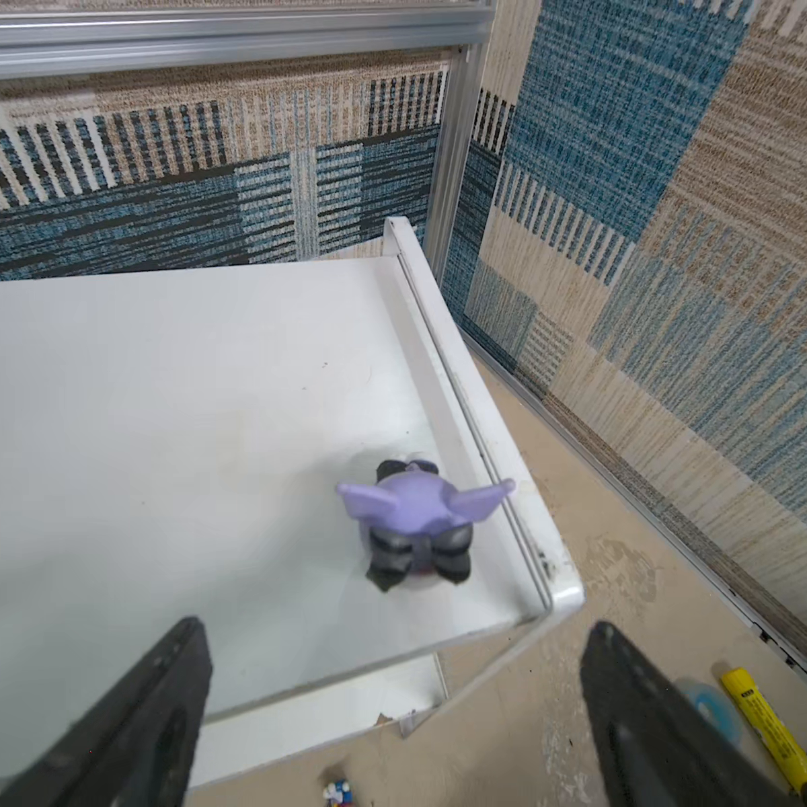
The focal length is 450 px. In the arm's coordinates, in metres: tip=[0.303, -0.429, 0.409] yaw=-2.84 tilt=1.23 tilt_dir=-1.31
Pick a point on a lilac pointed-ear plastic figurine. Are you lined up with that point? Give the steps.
Lilac pointed-ear plastic figurine: at (418, 532)
Where the gripper would land, going straight down: (380, 708)
Error right in the image ≈ 0.006 m
Error up in the image ≈ 0.033 m
Image right, in the arm's axes = (cos(yaw), sin(yaw)) = (cos(-2.84), sin(-2.84)) = (-0.955, -0.297)
Image up, in the arm's axes = (-sin(yaw), cos(yaw)) = (0.297, -0.955)
Move = error right · image right + error up · image up = 0.006 · (-0.955, -0.297) + 0.033 · (0.297, -0.955) = (0.004, -0.033) m
Goal = tip + move = (0.303, -0.429) + (0.004, -0.033) = (0.307, -0.462) m
Length of the move = √(0.004² + (-0.033)²) = 0.033 m
Lined up (within 0.02 m)? 0.033 ≥ 0.02, so no
